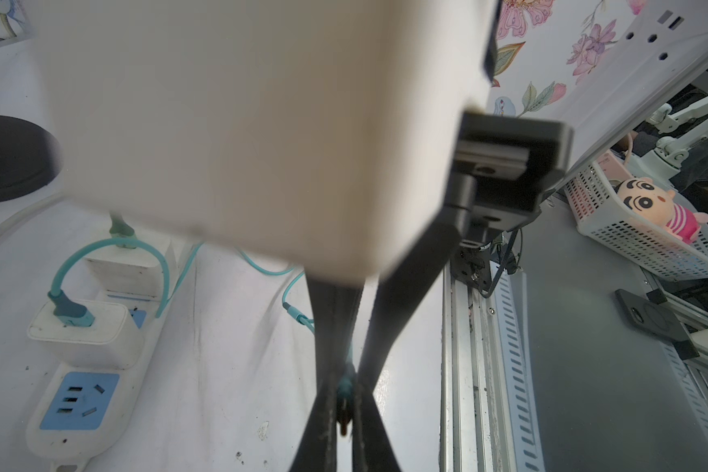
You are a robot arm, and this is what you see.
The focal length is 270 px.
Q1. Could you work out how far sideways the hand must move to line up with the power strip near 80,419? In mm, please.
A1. left 185 millimeters

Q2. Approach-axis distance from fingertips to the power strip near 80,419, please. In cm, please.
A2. 5.4 centimeters

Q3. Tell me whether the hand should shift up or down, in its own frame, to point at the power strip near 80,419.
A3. down

